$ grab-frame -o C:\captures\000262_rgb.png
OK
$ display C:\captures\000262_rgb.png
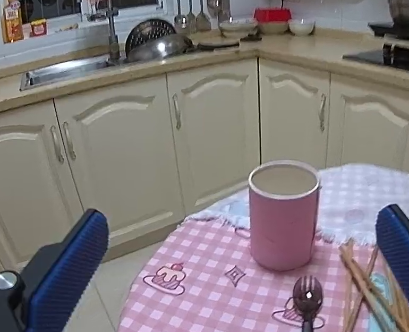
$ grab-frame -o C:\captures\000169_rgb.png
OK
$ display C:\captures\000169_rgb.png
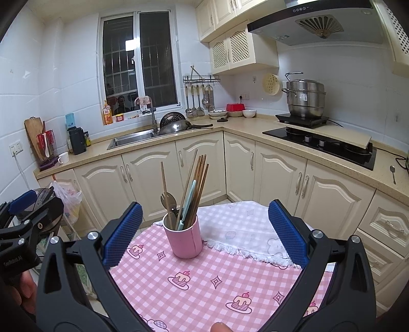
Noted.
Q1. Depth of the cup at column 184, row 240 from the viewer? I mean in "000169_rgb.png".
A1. Approx. 0.31 m

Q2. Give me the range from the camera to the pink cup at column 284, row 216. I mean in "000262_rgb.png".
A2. Approx. 0.33 m

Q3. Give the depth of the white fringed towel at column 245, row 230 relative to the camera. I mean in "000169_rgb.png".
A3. Approx. 0.40 m

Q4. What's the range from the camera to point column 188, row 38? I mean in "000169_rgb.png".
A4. Approx. 1.45 m

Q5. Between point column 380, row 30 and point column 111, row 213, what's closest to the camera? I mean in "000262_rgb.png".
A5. Point column 380, row 30

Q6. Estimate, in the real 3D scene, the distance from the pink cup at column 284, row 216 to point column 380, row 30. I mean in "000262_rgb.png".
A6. Approx. 0.93 m

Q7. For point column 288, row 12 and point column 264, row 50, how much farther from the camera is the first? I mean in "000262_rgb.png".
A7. Approx. 0.42 m

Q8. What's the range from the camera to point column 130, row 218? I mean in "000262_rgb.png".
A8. Approx. 1.34 m

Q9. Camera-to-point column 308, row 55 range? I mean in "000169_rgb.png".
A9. Approx. 0.88 m

